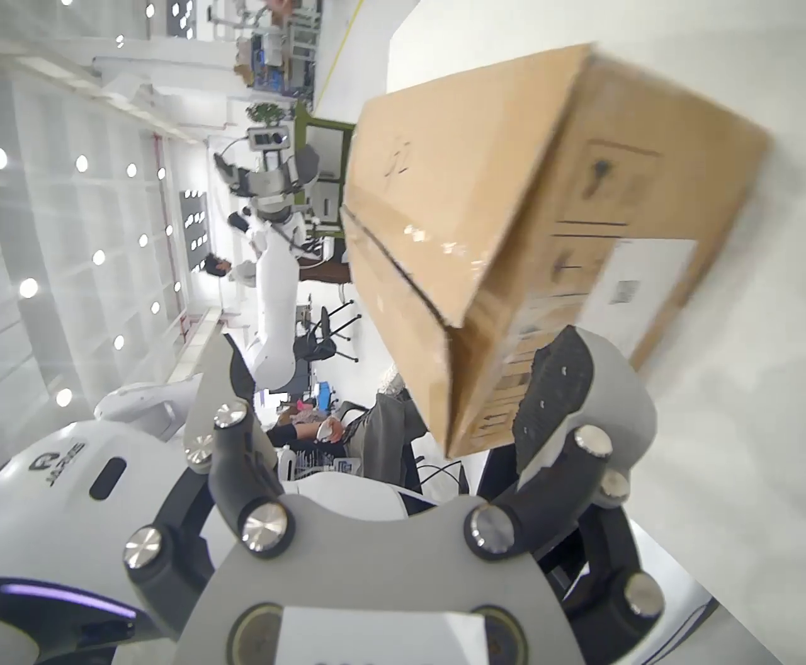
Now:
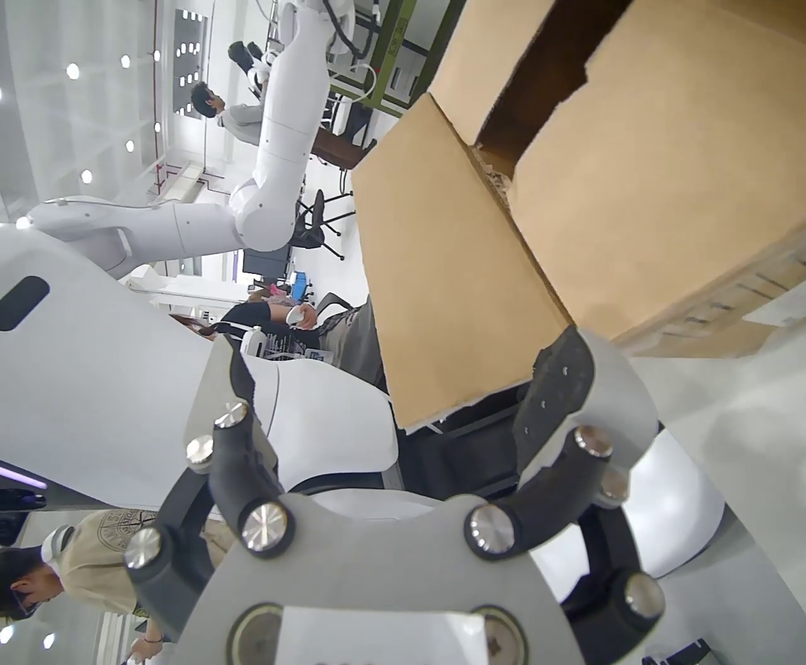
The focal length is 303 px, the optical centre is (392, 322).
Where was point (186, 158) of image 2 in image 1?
[206, 306]
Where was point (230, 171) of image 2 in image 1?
[245, 307]
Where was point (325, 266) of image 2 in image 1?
[344, 370]
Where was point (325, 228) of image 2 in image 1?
[336, 338]
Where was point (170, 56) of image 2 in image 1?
[181, 228]
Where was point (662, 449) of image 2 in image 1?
hidden
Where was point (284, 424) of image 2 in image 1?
hidden
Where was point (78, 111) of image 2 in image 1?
[107, 289]
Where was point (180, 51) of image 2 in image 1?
[188, 223]
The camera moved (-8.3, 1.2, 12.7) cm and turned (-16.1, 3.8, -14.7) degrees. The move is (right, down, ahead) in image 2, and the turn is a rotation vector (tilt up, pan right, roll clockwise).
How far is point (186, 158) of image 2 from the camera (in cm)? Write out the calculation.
Same point in image 1: (206, 306)
Lens distortion: small
Without the rotation = (206, 306) rotated by (16.1, -3.8, 14.7) degrees = (183, 158)
Parallax in x = 183 - 186 = -3 px, too small to triangulate
Depth ≈ 519.2 cm
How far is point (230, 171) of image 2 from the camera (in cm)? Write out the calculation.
Same point in image 1: (245, 307)
Lens distortion: small
Without the rotation = (245, 307) rotated by (16.1, -3.8, 14.7) degrees = (228, 172)
Parallax in x = 228 - 230 = -2 px, too small to triangulate
Depth ≈ 519.8 cm
